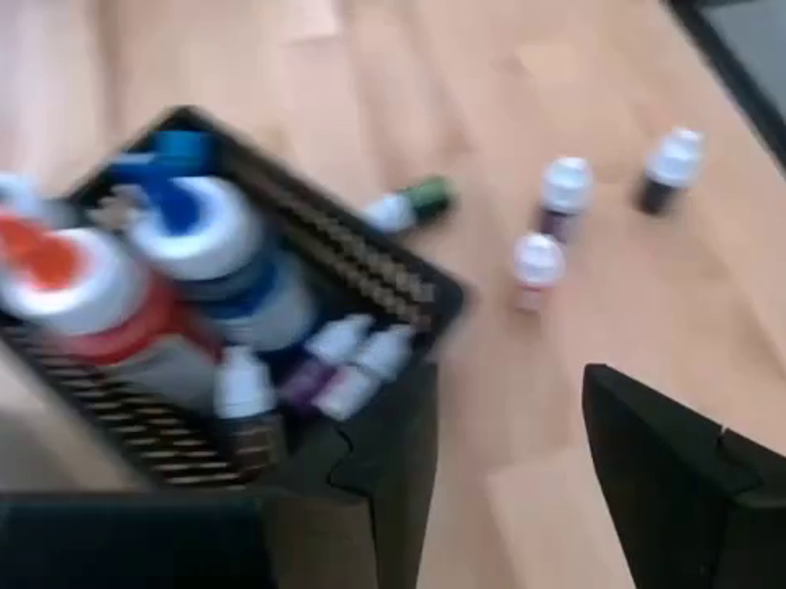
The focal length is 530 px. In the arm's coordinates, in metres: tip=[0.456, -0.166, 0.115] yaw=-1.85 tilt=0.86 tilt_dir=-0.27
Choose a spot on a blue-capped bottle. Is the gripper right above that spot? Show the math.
Blue-capped bottle: at (197, 231)
Spot straight below the gripper: (496, 488)
Offset right in the image ~ -0.086 m
Offset up in the image ~ 0.052 m
Image right, in the arm's axes = (cos(yaw), sin(yaw)) = (cos(-1.85), sin(-1.85)) = (-0.276, -0.961)
Image up, in the arm's axes = (-sin(yaw), cos(yaw)) = (0.961, -0.276)
Move = offset right * image right + offset up * image up = -0.086 * (-0.276, -0.961) + 0.052 * (0.961, -0.276) = (0.074, 0.068) m
Target = tip + move = (0.456, -0.166) + (0.074, 0.068) = (0.530, -0.098) m
Length of the move = sqrt(0.074**2 + 0.068**2) = 0.100 m
Lined up (within 0.02 m)? 0.100 >= 0.02, so no
